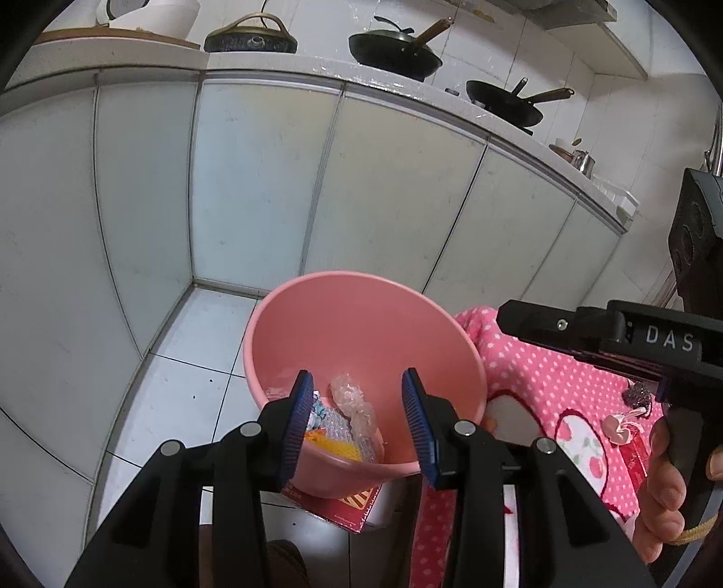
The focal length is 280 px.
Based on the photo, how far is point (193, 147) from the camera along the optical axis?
0.564m

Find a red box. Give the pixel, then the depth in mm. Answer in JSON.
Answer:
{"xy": [357, 501], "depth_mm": 324}

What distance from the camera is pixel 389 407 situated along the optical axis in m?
0.379

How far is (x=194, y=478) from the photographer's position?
6.1 cm

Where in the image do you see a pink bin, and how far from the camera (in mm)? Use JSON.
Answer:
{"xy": [362, 325], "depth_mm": 350}

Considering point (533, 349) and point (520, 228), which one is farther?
point (520, 228)

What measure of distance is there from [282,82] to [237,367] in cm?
75.1

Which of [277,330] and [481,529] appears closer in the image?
[481,529]

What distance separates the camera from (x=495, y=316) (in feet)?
1.064

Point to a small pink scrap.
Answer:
(622,427)

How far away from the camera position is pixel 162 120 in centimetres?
39.1

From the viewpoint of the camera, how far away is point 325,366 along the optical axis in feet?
1.243

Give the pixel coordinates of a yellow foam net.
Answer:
(336, 447)

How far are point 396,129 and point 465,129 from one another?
0.183 m

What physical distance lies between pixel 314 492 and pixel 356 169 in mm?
682

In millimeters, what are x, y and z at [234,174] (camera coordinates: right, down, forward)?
(-333, -353, 632)

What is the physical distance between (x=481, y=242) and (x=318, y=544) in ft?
2.982

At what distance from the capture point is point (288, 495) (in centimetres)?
31.0

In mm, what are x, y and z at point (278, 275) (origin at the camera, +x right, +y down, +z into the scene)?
(-255, -99, 850)

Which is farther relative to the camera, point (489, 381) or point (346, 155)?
point (346, 155)

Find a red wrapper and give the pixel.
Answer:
[635,457]

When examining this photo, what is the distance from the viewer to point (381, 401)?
387mm
